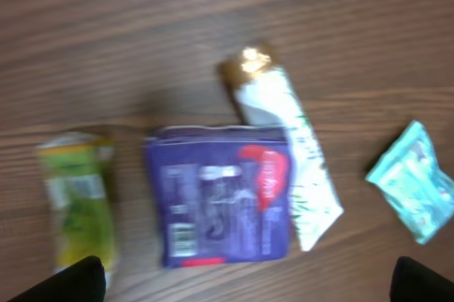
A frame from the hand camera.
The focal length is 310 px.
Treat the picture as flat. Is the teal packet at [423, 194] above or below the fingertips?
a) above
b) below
a

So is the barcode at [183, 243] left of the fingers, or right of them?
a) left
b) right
a

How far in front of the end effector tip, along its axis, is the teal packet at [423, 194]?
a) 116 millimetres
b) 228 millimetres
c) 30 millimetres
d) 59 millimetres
b

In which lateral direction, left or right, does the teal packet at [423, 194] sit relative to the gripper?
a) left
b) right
b

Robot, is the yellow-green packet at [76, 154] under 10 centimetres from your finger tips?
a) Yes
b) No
b

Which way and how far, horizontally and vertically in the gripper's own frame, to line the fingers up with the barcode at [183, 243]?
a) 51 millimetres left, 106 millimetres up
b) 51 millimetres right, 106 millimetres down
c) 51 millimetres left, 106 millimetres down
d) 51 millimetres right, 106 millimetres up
c

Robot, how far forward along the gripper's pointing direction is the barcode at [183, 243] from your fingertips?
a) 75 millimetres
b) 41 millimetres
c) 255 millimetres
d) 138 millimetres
d

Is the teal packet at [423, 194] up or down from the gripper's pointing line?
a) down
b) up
a

